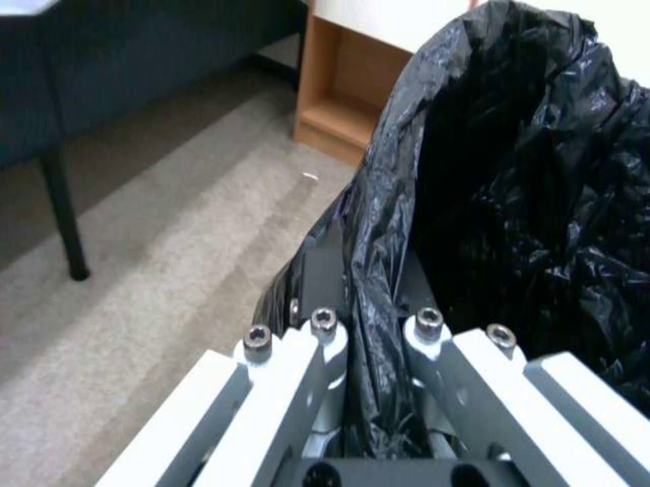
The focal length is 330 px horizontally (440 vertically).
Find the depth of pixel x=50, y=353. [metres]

0.445

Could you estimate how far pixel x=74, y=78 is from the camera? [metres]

0.411

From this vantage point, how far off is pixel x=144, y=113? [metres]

0.927

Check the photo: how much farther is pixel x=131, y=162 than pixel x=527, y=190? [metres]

0.576

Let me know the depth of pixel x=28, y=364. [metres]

0.429

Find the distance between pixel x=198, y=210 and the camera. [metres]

0.704

